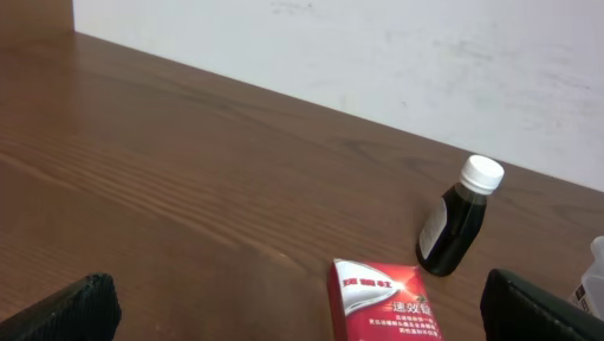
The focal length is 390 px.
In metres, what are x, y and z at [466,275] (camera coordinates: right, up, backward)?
(0.156, -0.099, -0.372)

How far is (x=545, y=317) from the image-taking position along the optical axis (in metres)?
0.07

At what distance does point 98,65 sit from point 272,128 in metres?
0.29

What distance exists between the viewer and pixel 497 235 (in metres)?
0.44

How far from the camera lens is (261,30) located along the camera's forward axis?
586mm

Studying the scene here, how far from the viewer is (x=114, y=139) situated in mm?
423

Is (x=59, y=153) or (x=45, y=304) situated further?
(x=59, y=153)

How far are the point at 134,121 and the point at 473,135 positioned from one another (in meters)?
0.49

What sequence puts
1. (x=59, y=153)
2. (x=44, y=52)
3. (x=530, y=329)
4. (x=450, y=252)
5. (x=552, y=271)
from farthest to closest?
(x=44, y=52) > (x=552, y=271) > (x=59, y=153) > (x=450, y=252) > (x=530, y=329)

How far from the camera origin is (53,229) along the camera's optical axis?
304 millimetres

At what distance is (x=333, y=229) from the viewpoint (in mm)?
383

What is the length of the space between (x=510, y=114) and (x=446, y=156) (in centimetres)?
11.0

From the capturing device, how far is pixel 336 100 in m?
0.62

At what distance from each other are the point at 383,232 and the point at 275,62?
339 mm

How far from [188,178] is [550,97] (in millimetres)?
501

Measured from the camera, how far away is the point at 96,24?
0.65 meters

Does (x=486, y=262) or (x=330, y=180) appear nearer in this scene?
(x=486, y=262)

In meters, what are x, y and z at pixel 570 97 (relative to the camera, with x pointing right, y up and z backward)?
(0.373, 0.102, -0.535)

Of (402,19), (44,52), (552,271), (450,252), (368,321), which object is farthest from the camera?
(44,52)

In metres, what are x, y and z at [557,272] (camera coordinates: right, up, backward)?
(0.264, -0.106, -0.406)

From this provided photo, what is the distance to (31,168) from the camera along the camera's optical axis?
13.93 inches

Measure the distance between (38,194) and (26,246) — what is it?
0.06 metres

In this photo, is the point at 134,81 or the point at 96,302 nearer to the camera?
the point at 96,302
